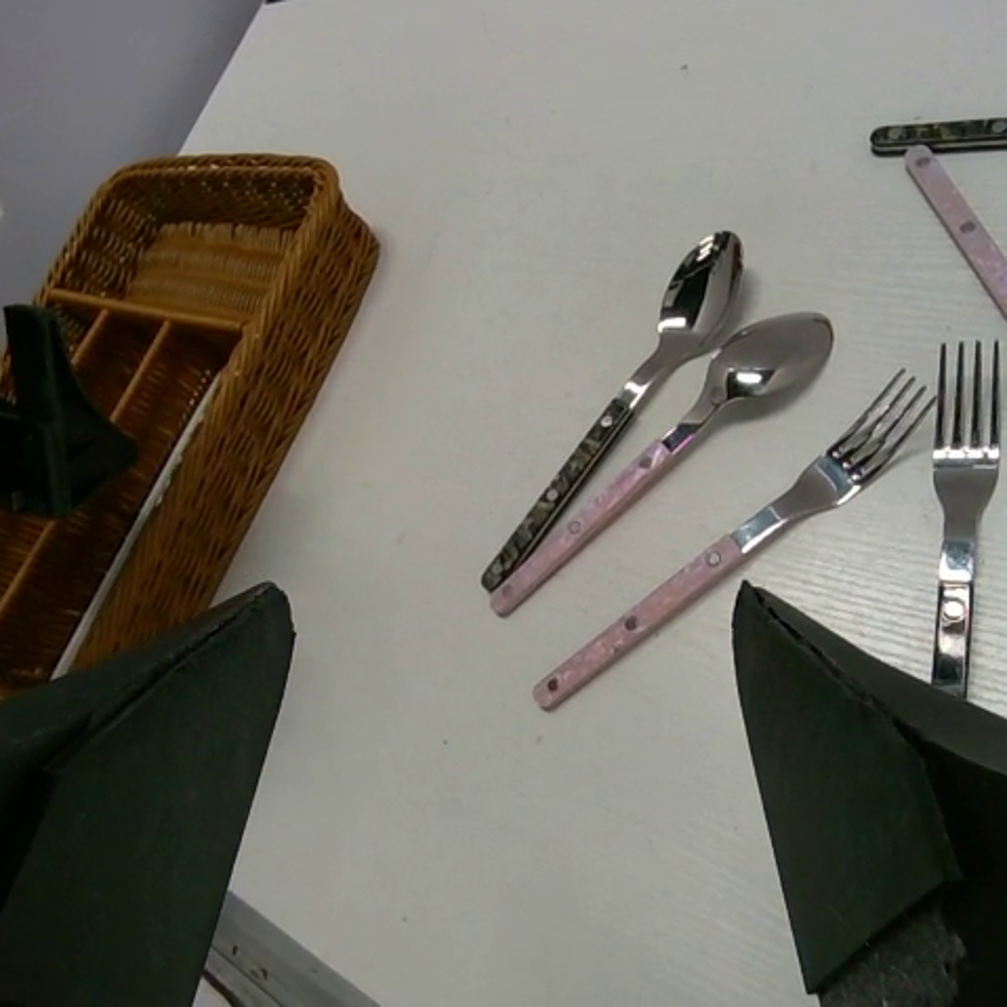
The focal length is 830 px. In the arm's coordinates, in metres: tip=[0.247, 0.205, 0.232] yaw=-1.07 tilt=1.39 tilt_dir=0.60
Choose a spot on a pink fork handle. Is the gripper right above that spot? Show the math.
Pink fork handle: at (720, 560)
Where the gripper would land: (784, 784)
Gap right in the picture ≈ -0.015 m
Gap up in the picture ≈ 0.094 m
Picture right, in the arm's axes = (cos(yaw), sin(yaw)) = (cos(-1.07), sin(-1.07)) = (0.480, -0.877)
Picture up, in the arm's axes = (-sin(yaw), cos(yaw)) = (0.877, 0.480)
Move = gap right · picture right + gap up · picture up = -0.015 · (0.480, -0.877) + 0.094 · (0.877, 0.480) = (0.075, 0.058) m
New position = tip + move = (0.247, 0.205) + (0.075, 0.058) = (0.322, 0.263) m
Length of the move = √(0.075² + 0.058²) = 0.095 m
Lined up (within 0.02 m)? 0.095 ≥ 0.02, so no
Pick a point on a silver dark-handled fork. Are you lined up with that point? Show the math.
Silver dark-handled fork: at (968, 444)
Where the gripper would land: (784, 784)
Gap right in the picture ≈ 0.092 m
Gap up in the picture ≈ 0.128 m
Picture right, in the arm's axes = (cos(yaw), sin(yaw)) = (cos(-1.07), sin(-1.07)) = (0.480, -0.877)
Picture up, in the arm's axes = (-sin(yaw), cos(yaw)) = (0.877, 0.480)
Move = gap right · picture right + gap up · picture up = 0.092 · (0.480, -0.877) + 0.128 · (0.877, 0.480) = (0.156, -0.019) m
New position = tip + move = (0.247, 0.205) + (0.156, -0.019) = (0.403, 0.186) m
Length of the move = √(0.156² + (-0.019)²) = 0.157 m
Lined up (within 0.02 m)? 0.157 ≥ 0.02, so no
